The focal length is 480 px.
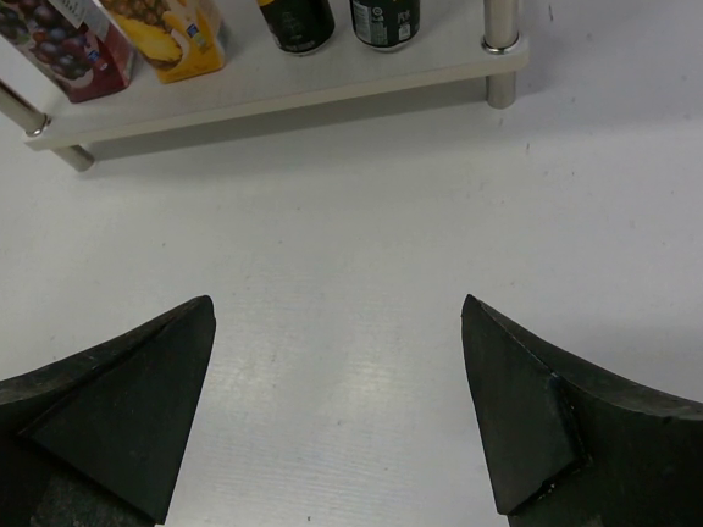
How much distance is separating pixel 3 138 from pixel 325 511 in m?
0.616

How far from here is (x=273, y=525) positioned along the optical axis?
332 mm

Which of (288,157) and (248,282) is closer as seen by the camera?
(248,282)

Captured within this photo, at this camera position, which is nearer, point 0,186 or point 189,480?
point 189,480

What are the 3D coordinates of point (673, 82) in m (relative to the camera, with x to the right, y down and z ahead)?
(0.265, -0.150, 0.387)

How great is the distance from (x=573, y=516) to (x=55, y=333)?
0.494 meters

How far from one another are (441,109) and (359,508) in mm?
336

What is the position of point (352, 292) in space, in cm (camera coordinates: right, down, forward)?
(0.0, 2.3, 38.8)

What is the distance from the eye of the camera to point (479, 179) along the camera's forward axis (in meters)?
0.399

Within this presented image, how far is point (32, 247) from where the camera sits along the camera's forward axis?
0.512 meters

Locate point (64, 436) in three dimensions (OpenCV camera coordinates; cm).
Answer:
(-4.5, 2.7, 7.6)

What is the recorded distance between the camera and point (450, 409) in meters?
0.332

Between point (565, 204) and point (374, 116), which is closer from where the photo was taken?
point (565, 204)

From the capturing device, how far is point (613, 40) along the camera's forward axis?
419 millimetres

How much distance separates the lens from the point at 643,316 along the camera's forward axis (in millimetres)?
322

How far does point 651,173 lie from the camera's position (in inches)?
14.21

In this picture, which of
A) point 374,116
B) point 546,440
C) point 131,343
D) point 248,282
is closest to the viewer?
point 546,440

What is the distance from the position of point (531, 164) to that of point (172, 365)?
35.1cm

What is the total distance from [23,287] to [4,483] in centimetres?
51.7

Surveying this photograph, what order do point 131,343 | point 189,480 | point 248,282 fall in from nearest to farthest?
point 131,343 < point 189,480 < point 248,282

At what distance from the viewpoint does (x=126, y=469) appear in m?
0.096

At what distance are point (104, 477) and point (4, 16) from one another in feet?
1.483

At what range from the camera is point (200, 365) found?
0.453ft
